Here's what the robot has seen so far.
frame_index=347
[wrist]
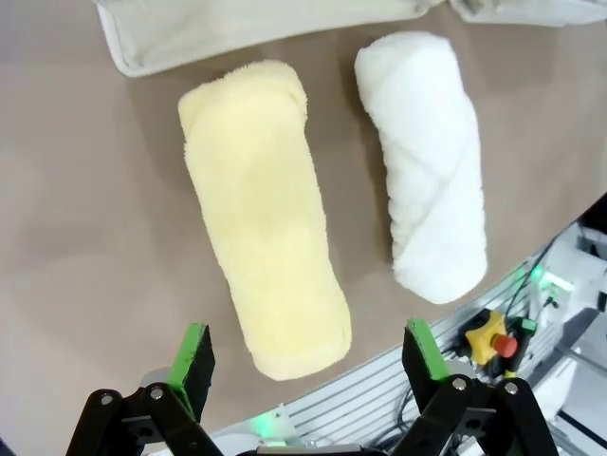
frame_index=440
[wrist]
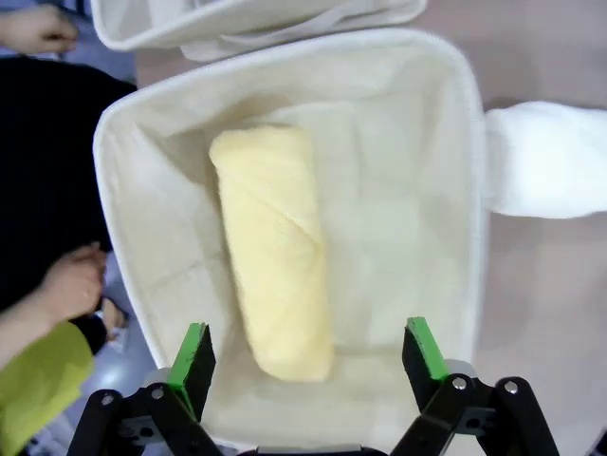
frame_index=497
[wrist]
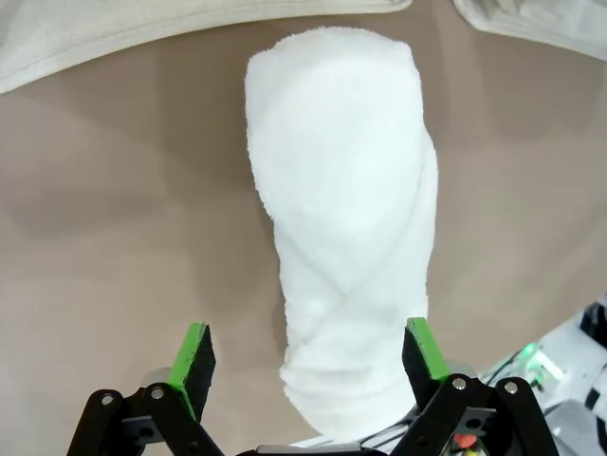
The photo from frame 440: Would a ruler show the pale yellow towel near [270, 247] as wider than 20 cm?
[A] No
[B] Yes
[A] No
